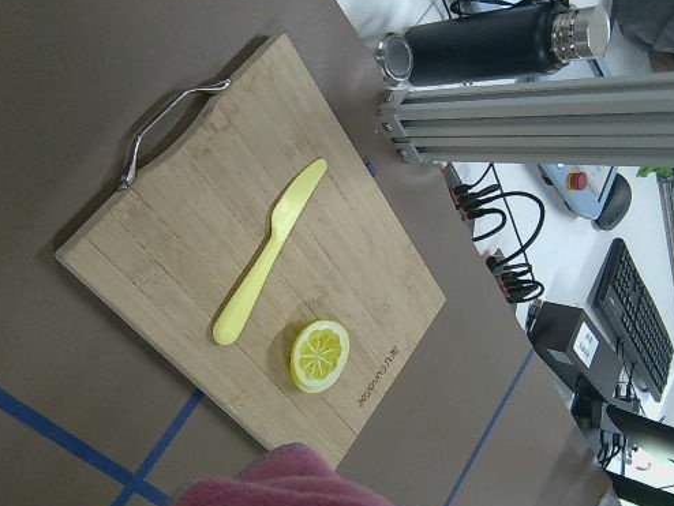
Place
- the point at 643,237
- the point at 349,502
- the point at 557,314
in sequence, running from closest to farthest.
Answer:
the point at 349,502
the point at 557,314
the point at 643,237

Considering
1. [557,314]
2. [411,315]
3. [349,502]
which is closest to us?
[349,502]

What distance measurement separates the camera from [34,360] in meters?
0.411

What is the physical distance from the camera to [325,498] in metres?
0.154

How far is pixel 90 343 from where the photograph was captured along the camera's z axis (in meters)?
0.435

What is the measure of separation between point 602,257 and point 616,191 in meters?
0.123

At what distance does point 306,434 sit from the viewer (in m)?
0.563

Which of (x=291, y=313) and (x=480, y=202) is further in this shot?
(x=480, y=202)

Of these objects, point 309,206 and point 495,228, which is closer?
point 309,206

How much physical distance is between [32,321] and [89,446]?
10.1 cm

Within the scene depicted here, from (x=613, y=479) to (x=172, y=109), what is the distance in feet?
3.484

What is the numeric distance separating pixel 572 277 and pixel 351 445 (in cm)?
65.3

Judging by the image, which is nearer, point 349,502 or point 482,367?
point 349,502

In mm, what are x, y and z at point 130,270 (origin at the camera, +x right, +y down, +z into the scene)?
(-140, 12, 432)

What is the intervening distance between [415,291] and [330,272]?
0.121m

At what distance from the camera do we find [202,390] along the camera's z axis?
1.633ft

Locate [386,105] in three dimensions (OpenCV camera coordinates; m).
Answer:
(0.046, -0.135, 0.583)

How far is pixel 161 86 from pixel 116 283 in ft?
0.462

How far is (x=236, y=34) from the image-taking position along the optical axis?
0.484m

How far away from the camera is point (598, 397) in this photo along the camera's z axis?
44.53 inches

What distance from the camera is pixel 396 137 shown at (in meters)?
0.600

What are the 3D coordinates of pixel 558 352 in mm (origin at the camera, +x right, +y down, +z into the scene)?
(356, 160, 1015)

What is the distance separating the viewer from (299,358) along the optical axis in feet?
1.707
